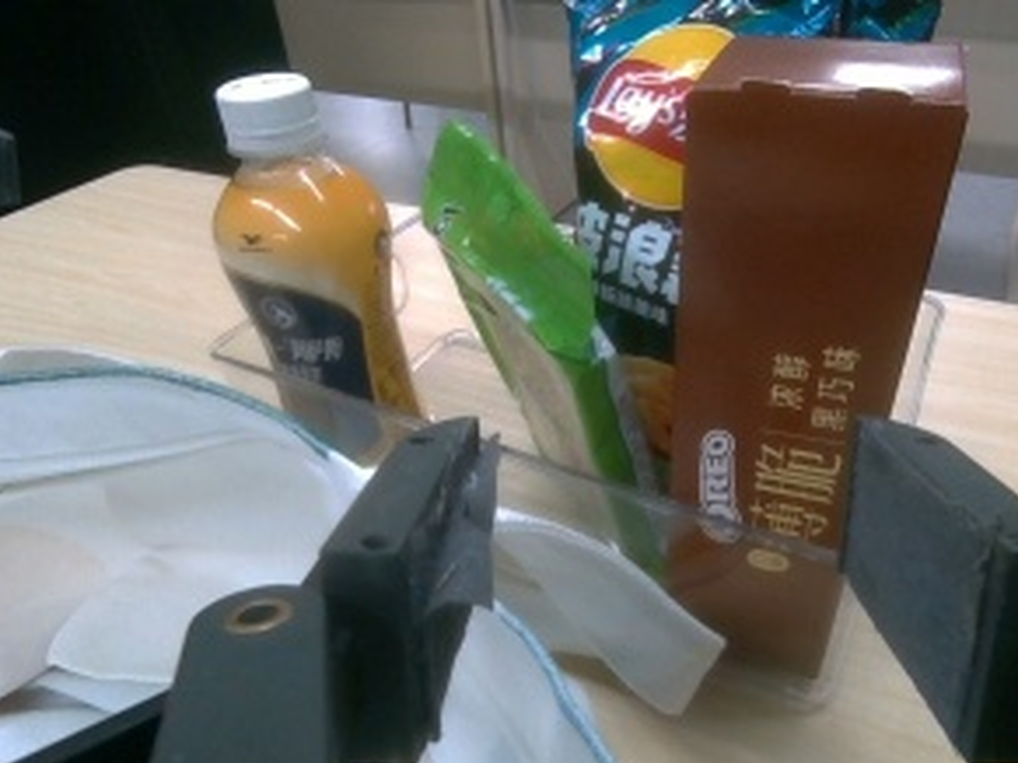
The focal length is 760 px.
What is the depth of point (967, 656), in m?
0.07
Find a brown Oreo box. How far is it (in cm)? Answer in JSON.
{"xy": [823, 117], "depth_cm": 14.5}
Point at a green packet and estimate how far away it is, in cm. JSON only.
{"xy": [519, 271], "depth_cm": 20.6}
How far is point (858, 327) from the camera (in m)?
0.17
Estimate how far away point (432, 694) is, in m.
0.07
